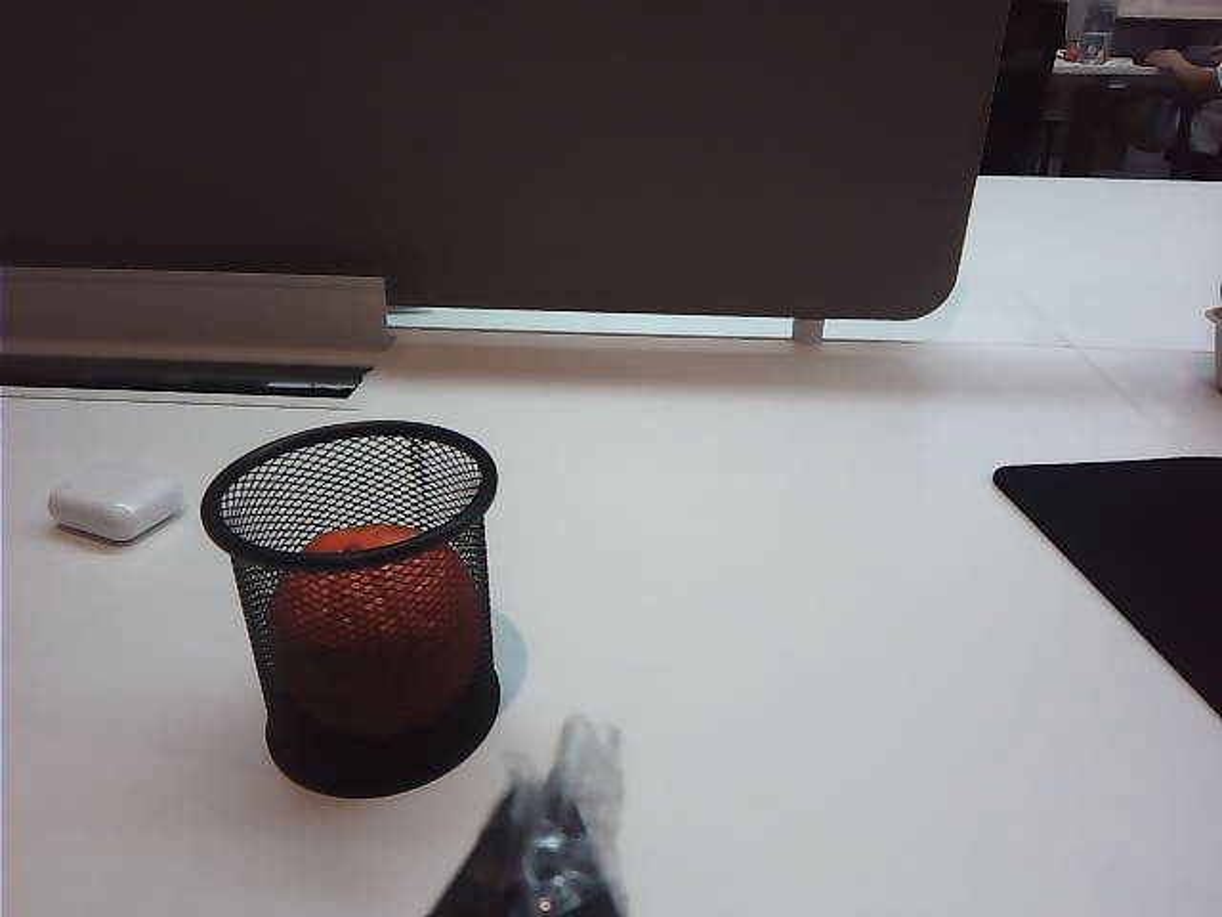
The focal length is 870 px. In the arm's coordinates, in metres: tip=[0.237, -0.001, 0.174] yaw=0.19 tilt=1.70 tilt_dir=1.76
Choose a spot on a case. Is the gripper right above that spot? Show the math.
Case: at (115, 505)
Where the gripper would land: below the picture
Offset right in the picture ≈ -0.238 m
Offset up in the picture ≈ 0.294 m
Picture right, in the arm's axes = (cos(yaw), sin(yaw)) = (cos(0.19), sin(0.19)) = (0.982, 0.189)
Picture up, in the arm's axes = (-sin(yaw), cos(yaw)) = (-0.189, 0.982)
Move = offset right * picture right + offset up * picture up = -0.238 * (0.982, 0.189) + 0.294 * (-0.189, 0.982) = (-0.289, 0.244) m
New position = tip + move = (0.237, -0.001) + (-0.289, 0.244) = (-0.052, 0.243) m
Length of the move = sqrt((-0.289)^2 + 0.244^2) = 0.378 m
Lined up (within 0.02 m)? 0.378 >= 0.02, so no
